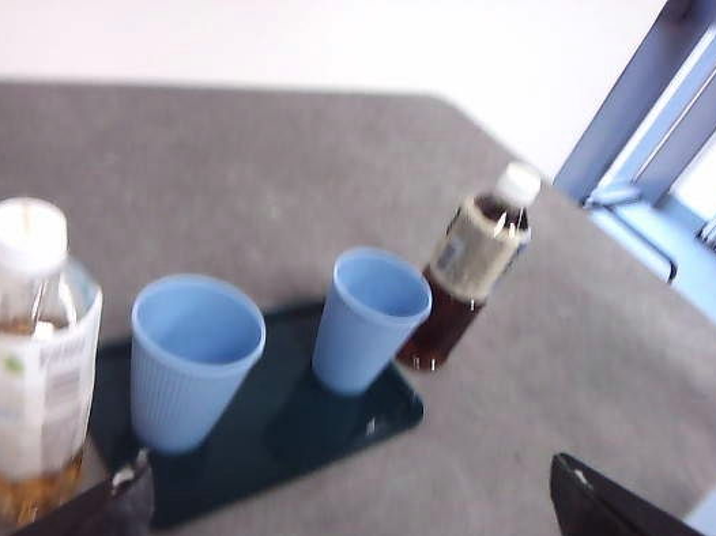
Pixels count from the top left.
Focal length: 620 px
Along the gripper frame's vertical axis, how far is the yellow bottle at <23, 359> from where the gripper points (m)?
It's 0.039m down in the gripper's frame.
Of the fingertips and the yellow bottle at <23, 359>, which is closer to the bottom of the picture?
The fingertips are nearer the bottom of the picture than the yellow bottle at <23, 359>.
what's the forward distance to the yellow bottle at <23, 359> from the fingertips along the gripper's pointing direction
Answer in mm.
147mm along the approach axis.
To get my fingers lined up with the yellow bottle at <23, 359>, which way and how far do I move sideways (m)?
Probably 0.147m to the left.
